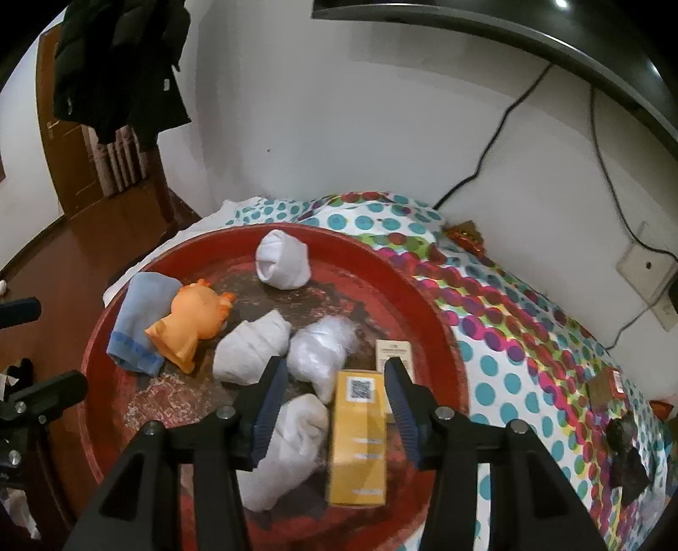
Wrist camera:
Give me the range from the camera to the point at (426,484).
A: 132 millimetres B: 187 millimetres
A
Do you think the dotted quilt at (509,339) or the yellow box at (358,437) is closer to the camera?
A: the yellow box B: the dotted quilt
A
Can you tell how far the red tray at (441,322) is from the camera?
A: 105 millimetres B: 212 millimetres
B
How far is the point at (191,241) from where the picture was taken?
A: 96 millimetres B: 156 millimetres C: 254 millimetres
C
How far off is the yellow box at (358,437) from the dotted quilt at (509,339)?
A: 222 millimetres B: 445 millimetres
A
How far does the point at (273,456) lie from the point of view of this shot?
A: 62 millimetres B: 122 millimetres
B
Which one is closer to the lens, the point at (332,463) or the point at (254,367), in this image?
A: the point at (332,463) B: the point at (254,367)
A
Given the point at (292,395) and the point at (371,357), return the one farther from the camera.
A: the point at (371,357) B: the point at (292,395)
A
